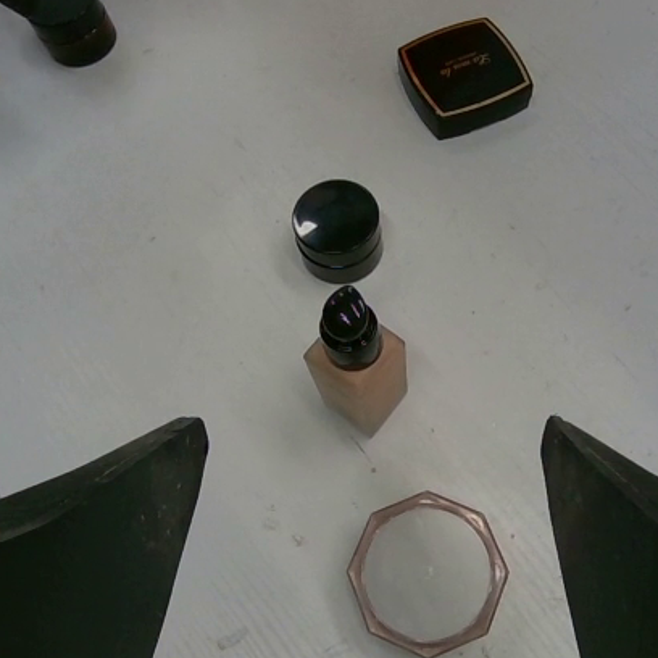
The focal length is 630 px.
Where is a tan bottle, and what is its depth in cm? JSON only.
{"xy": [357, 357], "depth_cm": 24.5}
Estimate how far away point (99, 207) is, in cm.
36.9
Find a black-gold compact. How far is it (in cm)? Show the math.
Location: (465, 74)
Edges: (410, 98), (518, 55)
Size in pixels = √((518 - 410)² + (98 - 55)²) = 116 px
Actual size ≈ 7.0 cm
Distance from the camera = focal length · actual size / size in pixels = 630 · 7.0 / 116 = 38.0 cm
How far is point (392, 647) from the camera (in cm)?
28.1
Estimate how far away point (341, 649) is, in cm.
28.1
